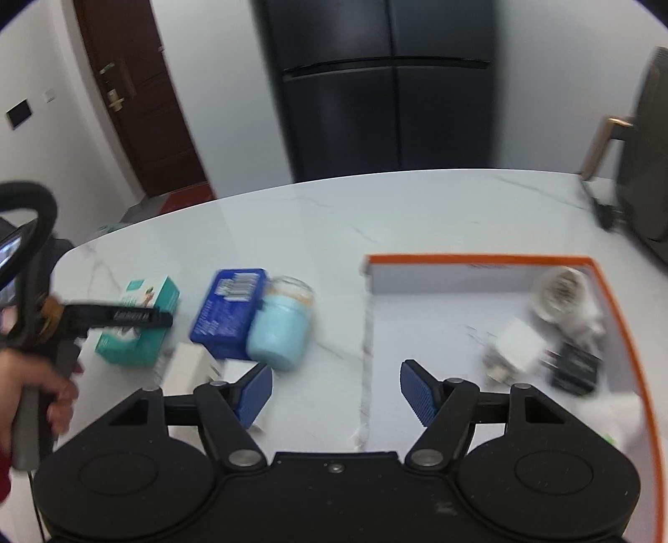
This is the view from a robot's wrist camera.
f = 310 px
1. Give me the range from the camera to point column 379, row 70.
(a) 3506mm
(b) 894mm
(c) 1771mm
(d) 6940mm
b
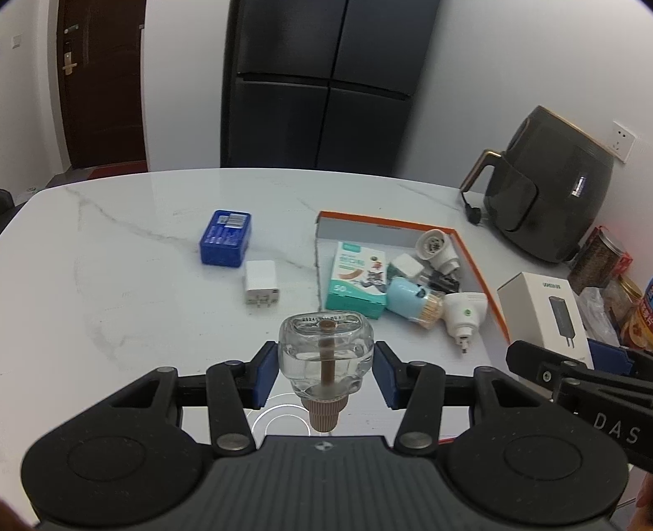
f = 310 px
2. Give me the range from the camera to point column 266, row 81.
(a) 575mm
(b) 1122mm
(c) 2190mm
(d) 295mm
b
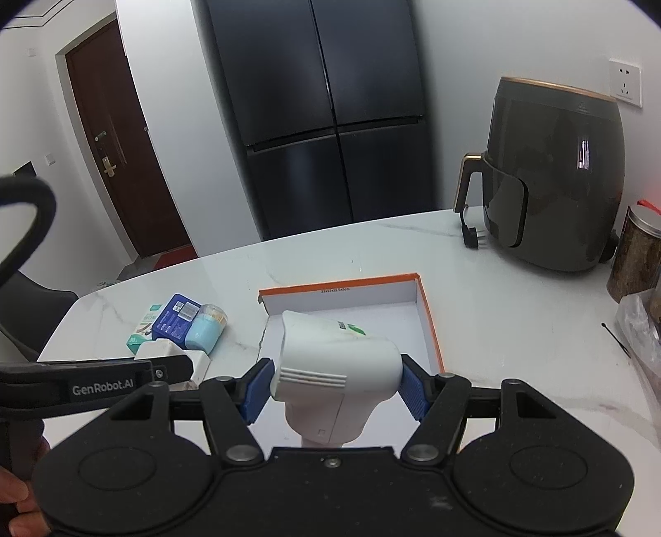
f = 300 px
3. Give me the range from the camera to point column 95, row 124.
(a) 1617mm
(b) 3201mm
(c) 6335mm
a
